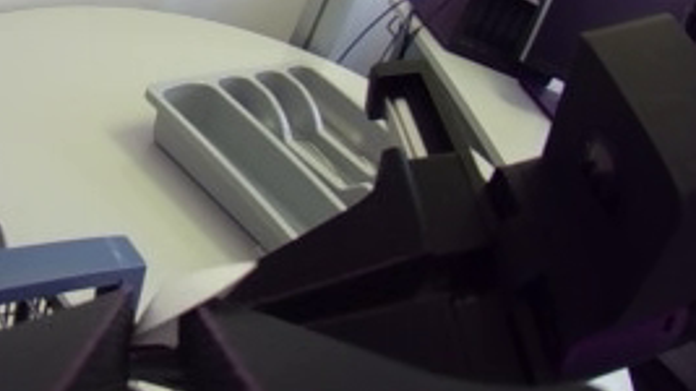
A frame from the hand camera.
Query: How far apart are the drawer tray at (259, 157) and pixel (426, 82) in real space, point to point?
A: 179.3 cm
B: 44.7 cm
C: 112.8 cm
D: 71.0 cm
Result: B
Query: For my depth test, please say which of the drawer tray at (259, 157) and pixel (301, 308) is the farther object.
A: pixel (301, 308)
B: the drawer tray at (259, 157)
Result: B
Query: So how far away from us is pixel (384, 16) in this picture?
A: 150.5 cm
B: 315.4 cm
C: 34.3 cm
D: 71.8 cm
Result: A
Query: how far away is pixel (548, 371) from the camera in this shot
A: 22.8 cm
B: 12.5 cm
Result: B
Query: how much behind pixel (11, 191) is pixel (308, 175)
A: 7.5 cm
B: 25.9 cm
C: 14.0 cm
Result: C
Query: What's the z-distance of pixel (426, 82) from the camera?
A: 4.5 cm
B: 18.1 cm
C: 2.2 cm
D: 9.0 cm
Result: B
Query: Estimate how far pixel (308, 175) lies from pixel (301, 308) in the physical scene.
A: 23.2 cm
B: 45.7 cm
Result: B
